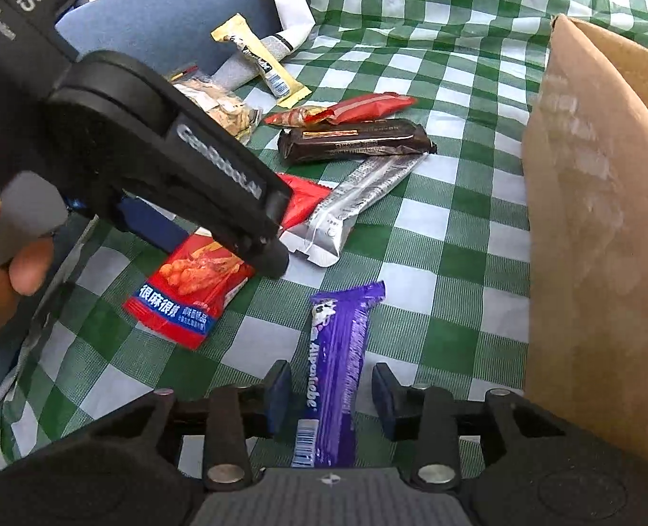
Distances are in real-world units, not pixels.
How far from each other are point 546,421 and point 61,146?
5.99 inches

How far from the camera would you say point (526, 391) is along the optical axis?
0.150 metres

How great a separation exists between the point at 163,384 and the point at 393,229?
0.543 feet

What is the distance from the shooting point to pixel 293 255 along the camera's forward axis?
0.706 ft

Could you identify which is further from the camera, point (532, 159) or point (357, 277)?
point (532, 159)

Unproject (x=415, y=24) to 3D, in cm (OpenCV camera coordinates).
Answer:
(12.1, -32.9, 39.7)

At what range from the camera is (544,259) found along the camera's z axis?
174 millimetres

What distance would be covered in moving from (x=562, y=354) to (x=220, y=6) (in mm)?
425

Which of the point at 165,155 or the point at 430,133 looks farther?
the point at 430,133

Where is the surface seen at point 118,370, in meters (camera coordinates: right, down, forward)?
(-0.115, 0.058, 0.169)

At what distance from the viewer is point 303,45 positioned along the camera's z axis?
0.413 m

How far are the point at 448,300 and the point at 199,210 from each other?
0.140 metres

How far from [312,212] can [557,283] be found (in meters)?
0.153

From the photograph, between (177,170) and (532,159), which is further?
(532,159)

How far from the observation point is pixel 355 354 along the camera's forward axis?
0.136 m

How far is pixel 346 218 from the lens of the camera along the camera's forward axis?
8.08 inches

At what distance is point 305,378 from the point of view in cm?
16.9

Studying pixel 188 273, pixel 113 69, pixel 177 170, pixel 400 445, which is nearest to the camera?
pixel 113 69

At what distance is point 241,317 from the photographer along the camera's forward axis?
193mm

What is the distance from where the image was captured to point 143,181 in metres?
0.102

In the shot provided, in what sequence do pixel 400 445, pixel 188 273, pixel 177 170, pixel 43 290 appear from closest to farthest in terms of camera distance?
pixel 177 170, pixel 400 445, pixel 188 273, pixel 43 290

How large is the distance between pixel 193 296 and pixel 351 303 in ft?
0.285

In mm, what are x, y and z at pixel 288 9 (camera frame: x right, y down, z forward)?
(-41, -292, 333)
